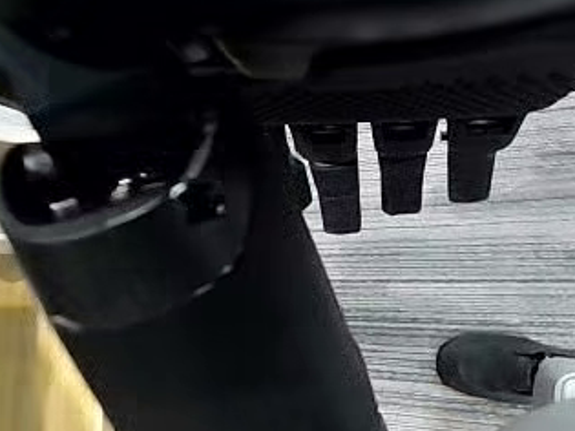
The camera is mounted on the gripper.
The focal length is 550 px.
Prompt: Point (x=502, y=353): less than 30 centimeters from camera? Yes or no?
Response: No.

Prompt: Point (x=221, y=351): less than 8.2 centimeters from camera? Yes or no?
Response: Yes.

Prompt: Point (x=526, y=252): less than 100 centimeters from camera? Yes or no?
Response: Yes.

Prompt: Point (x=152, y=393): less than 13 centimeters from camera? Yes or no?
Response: Yes.

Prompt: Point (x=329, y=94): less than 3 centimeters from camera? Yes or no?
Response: No.

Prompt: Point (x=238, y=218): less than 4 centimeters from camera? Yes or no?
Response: No.

